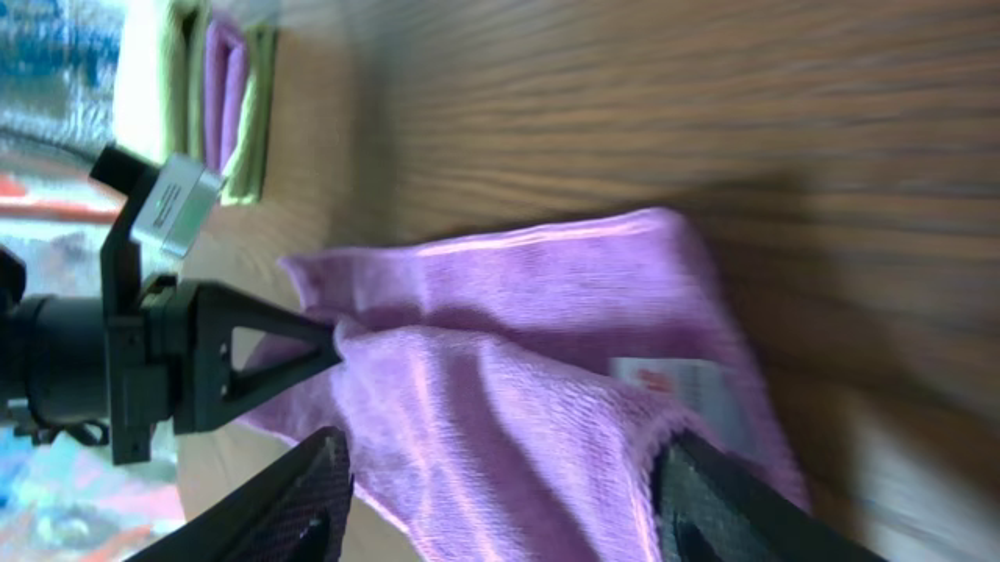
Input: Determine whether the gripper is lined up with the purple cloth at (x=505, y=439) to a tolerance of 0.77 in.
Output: no
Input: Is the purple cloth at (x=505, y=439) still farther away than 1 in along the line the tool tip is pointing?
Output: yes
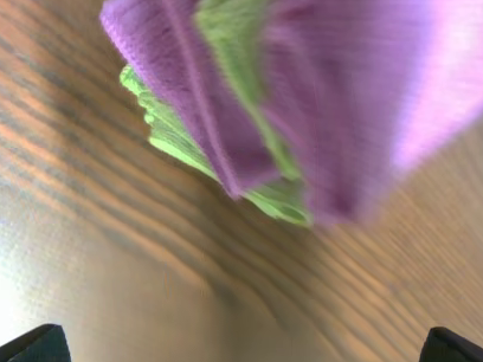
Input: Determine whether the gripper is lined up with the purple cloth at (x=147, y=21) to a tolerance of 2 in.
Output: no
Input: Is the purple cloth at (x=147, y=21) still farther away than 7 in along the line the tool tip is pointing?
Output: no
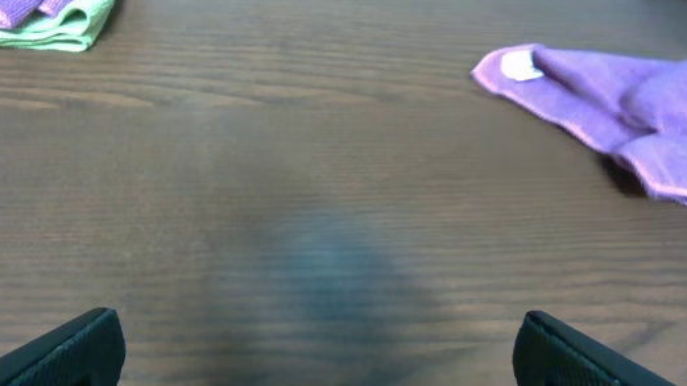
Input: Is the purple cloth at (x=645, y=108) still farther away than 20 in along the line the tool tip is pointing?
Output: no
